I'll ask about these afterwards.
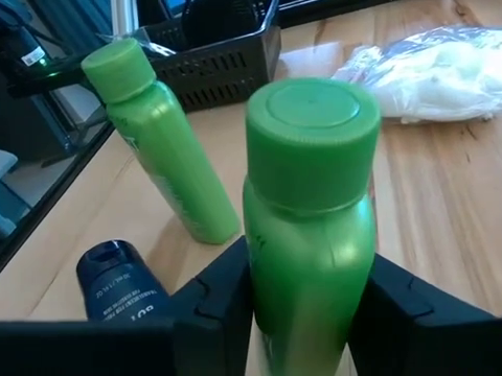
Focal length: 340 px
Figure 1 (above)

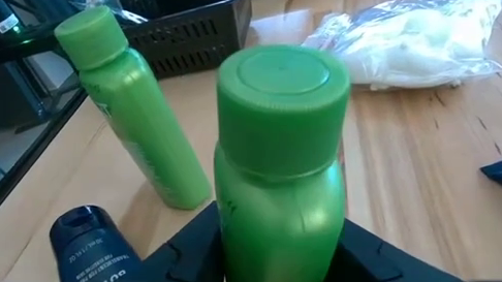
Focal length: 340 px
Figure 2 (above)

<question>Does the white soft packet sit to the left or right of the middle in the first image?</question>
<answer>right</answer>
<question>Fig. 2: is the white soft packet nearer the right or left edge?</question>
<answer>right</answer>
